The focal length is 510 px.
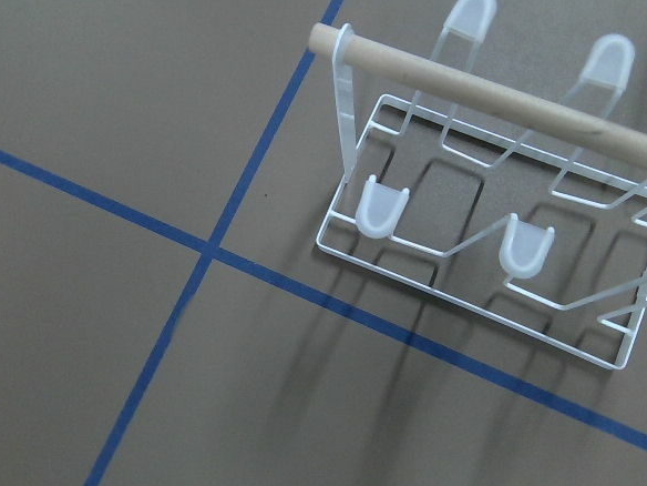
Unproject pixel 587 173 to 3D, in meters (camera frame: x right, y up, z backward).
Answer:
(0.195, 0.051, -0.377)

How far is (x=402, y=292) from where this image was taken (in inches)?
14.77

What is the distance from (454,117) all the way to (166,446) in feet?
1.070

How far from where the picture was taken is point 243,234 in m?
0.396

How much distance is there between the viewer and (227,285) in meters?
0.388

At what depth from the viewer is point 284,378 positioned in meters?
0.369

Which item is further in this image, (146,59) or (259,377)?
(146,59)

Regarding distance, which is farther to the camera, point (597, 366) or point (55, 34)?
point (55, 34)

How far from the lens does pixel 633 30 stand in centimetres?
40.6

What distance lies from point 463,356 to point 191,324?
7.89 inches

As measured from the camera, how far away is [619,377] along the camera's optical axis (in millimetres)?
350

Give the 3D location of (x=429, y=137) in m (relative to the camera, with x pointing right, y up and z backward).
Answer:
(0.082, 0.082, -0.398)

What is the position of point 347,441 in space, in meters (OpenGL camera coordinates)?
(0.017, -0.138, -0.356)

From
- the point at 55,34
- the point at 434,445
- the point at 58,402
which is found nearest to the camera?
the point at 434,445

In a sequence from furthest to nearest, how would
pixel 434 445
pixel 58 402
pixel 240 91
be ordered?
pixel 240 91, pixel 58 402, pixel 434 445

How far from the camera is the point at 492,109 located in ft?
0.721

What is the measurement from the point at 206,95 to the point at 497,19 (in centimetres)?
24.7

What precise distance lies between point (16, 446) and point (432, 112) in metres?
0.396

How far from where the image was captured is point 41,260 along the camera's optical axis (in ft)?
1.332

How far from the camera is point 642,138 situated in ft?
0.677

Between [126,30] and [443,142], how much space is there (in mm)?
289

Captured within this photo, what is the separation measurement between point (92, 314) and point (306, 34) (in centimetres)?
28.3

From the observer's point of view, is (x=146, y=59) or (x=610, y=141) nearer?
(x=610, y=141)
